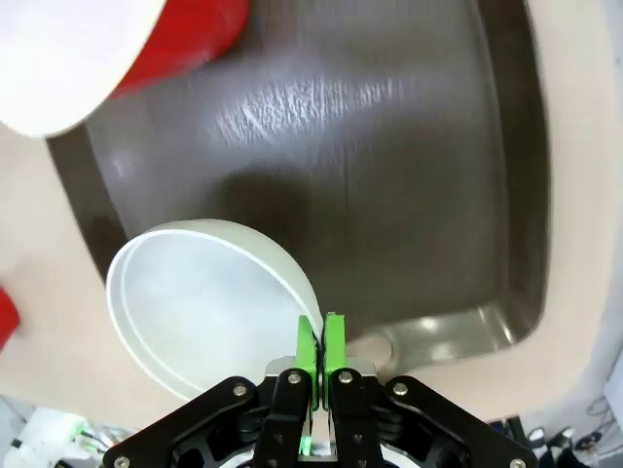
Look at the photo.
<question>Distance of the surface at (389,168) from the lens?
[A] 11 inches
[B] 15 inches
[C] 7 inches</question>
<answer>[C] 7 inches</answer>
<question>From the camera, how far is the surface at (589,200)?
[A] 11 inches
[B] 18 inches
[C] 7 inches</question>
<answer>[C] 7 inches</answer>
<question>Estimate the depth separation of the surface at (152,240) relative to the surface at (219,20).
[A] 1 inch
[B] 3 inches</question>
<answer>[A] 1 inch</answer>
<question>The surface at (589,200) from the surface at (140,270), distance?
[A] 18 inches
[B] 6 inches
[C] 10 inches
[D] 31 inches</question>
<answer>[C] 10 inches</answer>
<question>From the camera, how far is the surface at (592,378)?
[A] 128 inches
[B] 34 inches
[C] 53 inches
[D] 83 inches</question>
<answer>[C] 53 inches</answer>
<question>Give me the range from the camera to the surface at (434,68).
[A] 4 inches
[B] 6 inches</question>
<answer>[B] 6 inches</answer>
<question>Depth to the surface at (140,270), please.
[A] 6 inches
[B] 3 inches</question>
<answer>[A] 6 inches</answer>
